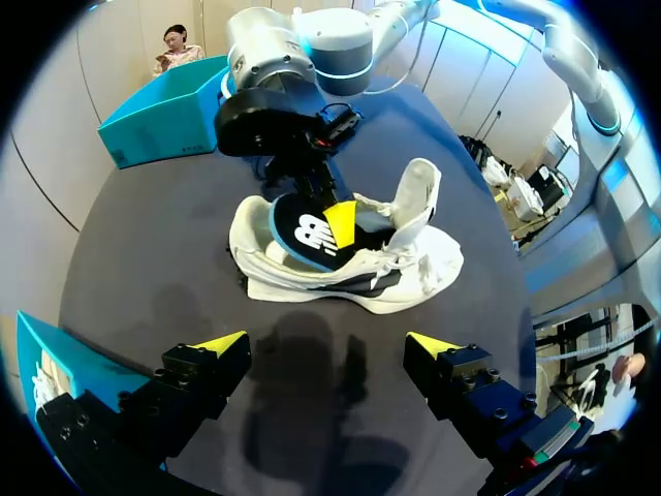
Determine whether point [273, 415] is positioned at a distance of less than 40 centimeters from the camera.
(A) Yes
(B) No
A
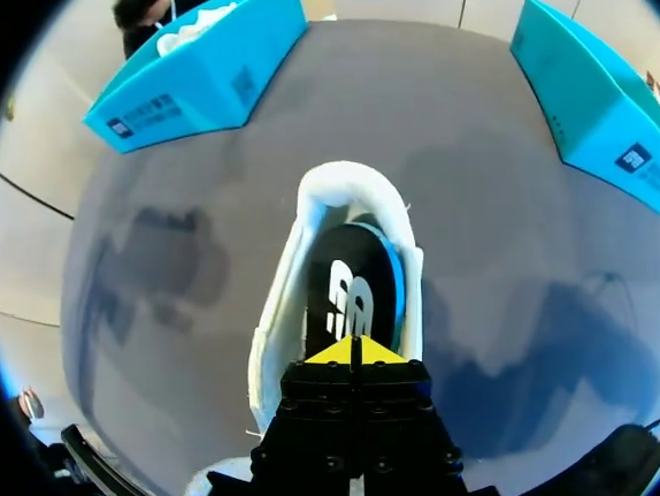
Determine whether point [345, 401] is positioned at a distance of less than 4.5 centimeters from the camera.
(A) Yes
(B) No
B
